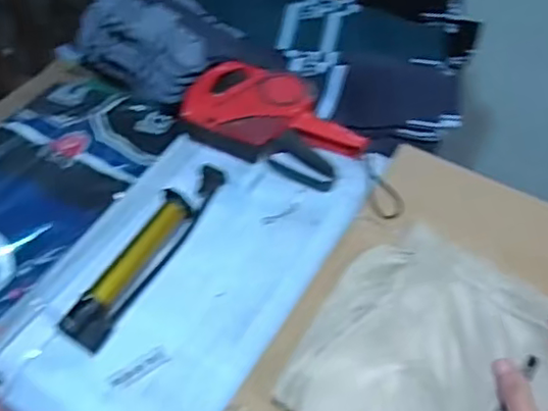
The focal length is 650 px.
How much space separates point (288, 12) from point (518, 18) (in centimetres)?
112.7

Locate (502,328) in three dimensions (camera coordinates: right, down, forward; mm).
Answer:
(215, 116, 621)

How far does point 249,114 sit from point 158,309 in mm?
259

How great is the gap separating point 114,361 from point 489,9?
1587 mm

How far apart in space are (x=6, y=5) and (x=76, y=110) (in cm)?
116.6

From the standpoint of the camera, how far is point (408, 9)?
1.004m

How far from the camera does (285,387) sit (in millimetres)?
584

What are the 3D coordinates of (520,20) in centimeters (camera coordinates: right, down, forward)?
(70.7, -53.2, 183.4)

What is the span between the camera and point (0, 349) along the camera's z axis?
63.9 centimetres

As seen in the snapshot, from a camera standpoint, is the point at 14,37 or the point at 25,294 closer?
the point at 25,294

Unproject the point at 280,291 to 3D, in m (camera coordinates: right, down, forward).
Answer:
(0.006, 0.090, 0.689)

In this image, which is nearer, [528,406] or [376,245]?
[528,406]

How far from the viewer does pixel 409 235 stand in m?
0.691

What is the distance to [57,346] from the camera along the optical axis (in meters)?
0.632

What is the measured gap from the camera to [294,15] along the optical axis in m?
0.972

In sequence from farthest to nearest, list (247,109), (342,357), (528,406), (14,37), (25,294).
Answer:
(14,37) → (247,109) → (25,294) → (342,357) → (528,406)

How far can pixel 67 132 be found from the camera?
2.812 ft

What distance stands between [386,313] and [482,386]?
0.105 meters

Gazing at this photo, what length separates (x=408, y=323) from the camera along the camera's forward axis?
0.632 metres

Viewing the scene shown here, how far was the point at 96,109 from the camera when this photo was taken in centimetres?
88.6

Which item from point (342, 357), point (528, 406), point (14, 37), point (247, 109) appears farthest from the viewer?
point (14, 37)

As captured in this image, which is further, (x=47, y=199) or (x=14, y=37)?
(x=14, y=37)

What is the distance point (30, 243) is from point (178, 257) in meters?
0.194
